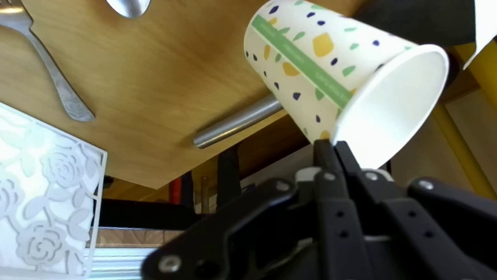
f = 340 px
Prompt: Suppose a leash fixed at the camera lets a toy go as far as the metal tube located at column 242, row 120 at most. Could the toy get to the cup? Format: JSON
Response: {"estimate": "yes"}

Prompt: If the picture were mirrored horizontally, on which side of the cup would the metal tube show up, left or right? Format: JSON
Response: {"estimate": "right"}

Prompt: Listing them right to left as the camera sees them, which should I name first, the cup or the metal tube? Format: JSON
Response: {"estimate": "the cup"}

